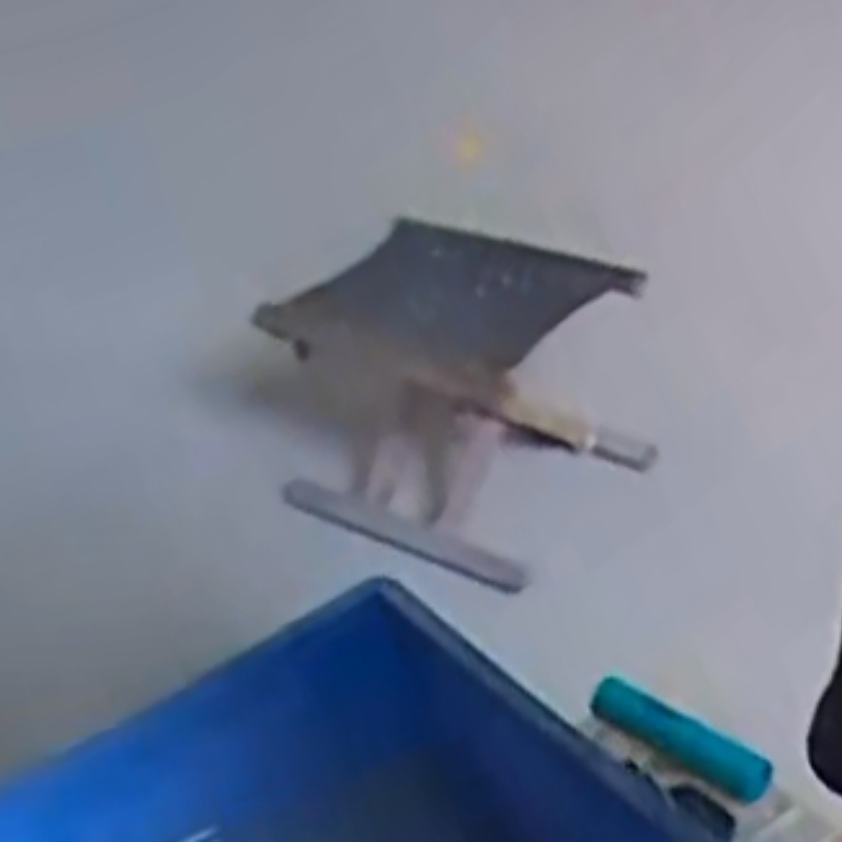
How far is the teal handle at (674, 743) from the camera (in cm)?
91.5
